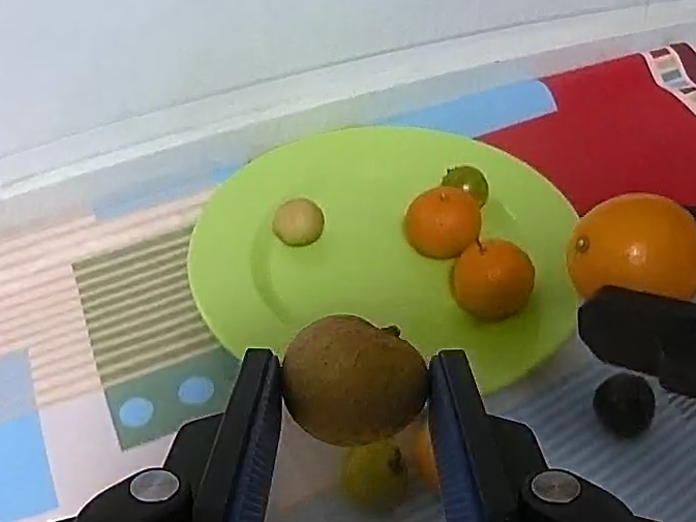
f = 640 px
real distance the dark fruit at [622, 402] to the brown fruit at [352, 379] = 8 in
the brown fruit at [352, 379] width across = 1 in
nearer of the brown fruit at [352, 379] and the green plate = the brown fruit
the dark fruit at [622, 402] z distance from camera = 10 in
